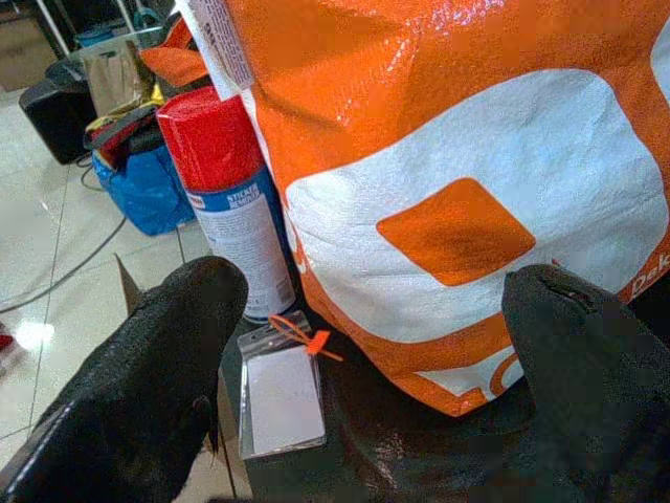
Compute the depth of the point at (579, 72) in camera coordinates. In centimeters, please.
That's 17.2 centimeters.
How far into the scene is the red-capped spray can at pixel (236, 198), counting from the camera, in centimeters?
Estimated at 29.3 centimeters.
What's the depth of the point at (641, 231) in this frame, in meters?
0.245 meters or so.
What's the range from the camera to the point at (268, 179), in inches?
It's 12.0 inches away.
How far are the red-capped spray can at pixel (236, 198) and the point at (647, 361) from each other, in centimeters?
approx 26.3 centimeters
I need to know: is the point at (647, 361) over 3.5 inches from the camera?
Nope
